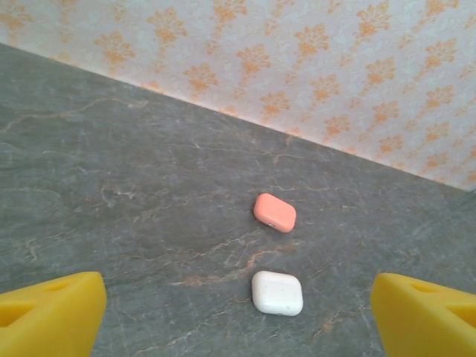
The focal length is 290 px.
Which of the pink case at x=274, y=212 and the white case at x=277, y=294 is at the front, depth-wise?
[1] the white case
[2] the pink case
1
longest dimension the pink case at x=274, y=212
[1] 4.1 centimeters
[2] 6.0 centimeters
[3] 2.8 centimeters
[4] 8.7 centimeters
2
